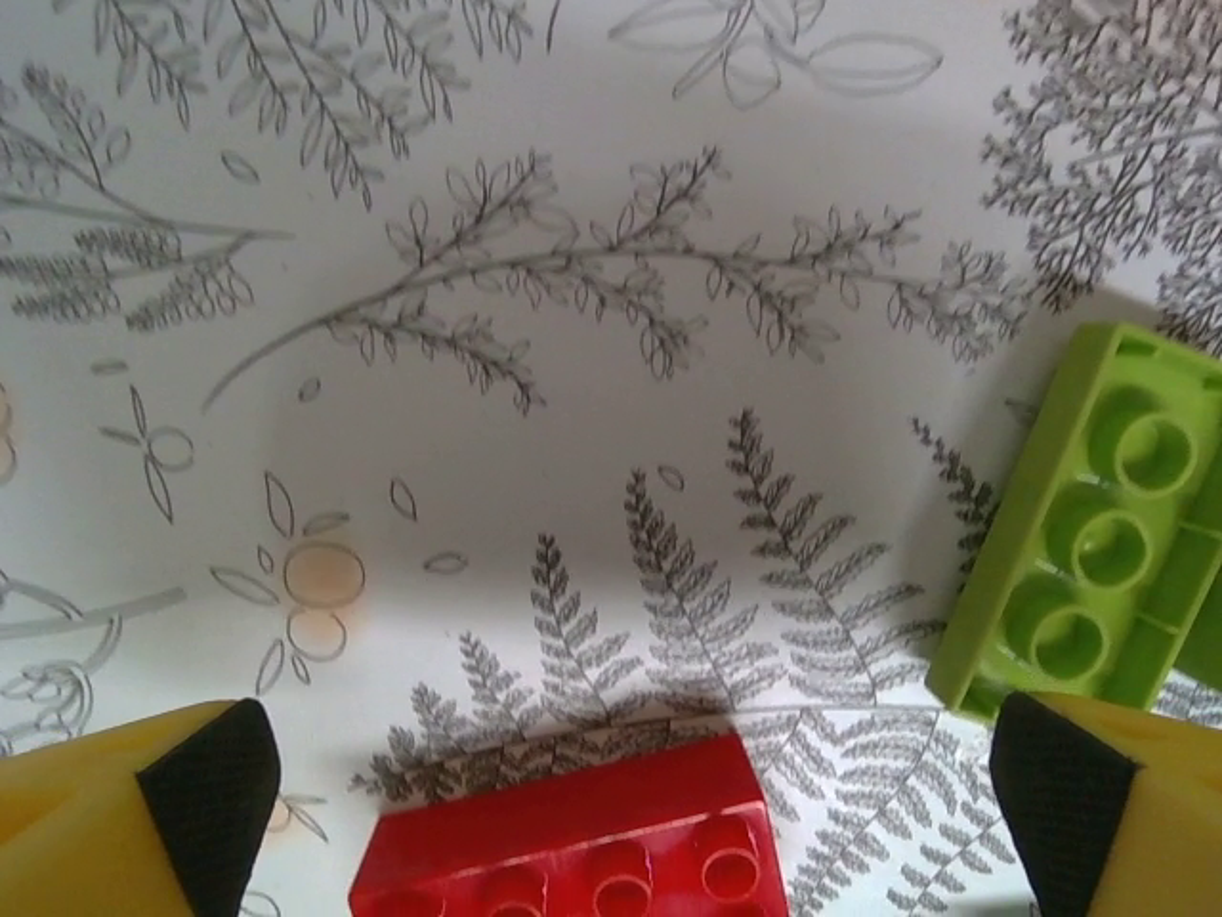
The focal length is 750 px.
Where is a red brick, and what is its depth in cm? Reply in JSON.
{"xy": [575, 849], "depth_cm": 11.0}
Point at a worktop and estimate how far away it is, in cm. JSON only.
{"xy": [480, 497], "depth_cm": 11.9}
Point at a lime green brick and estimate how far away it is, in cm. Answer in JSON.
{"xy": [1098, 545], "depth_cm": 11.5}
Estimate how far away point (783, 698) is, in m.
0.128
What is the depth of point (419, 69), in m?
0.109
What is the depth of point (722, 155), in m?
0.113
